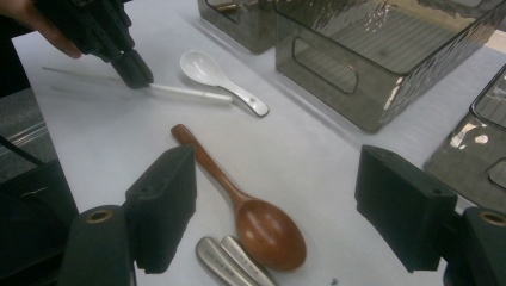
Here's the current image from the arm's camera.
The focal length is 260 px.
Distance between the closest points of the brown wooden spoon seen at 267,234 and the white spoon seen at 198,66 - 7 centimetres
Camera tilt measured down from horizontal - 53°
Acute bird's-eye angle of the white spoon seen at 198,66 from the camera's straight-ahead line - 53°
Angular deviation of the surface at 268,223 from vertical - 81°
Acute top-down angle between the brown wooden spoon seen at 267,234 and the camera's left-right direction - 48°
